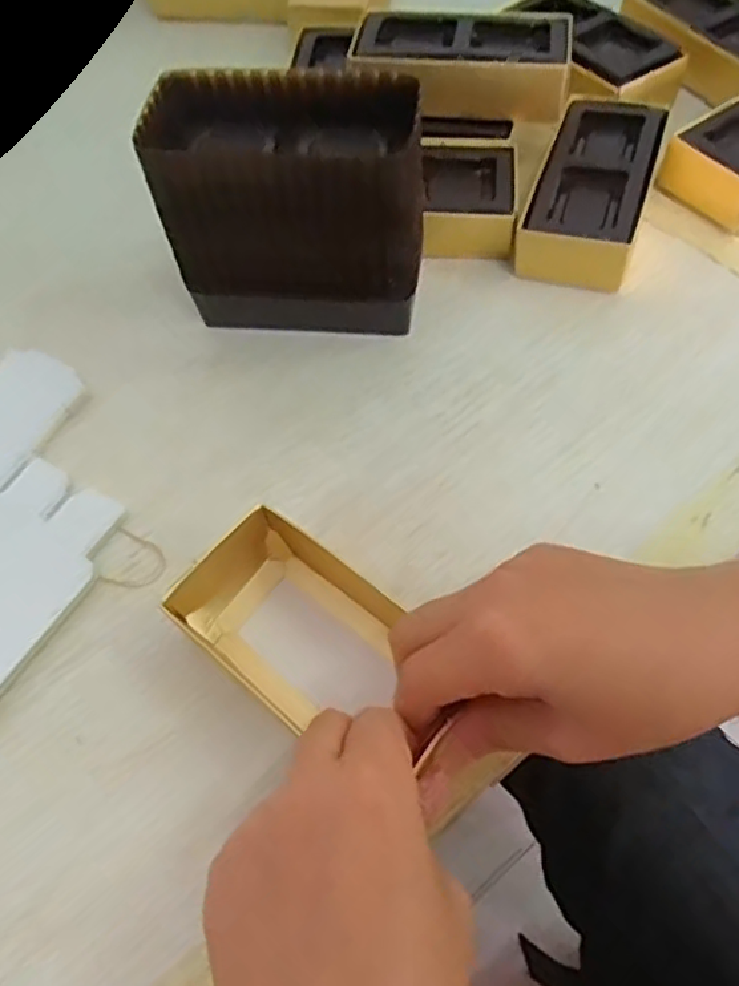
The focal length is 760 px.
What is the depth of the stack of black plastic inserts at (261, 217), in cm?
35.4
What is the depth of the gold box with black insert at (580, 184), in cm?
40.1
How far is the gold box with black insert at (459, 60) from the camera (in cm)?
41.6
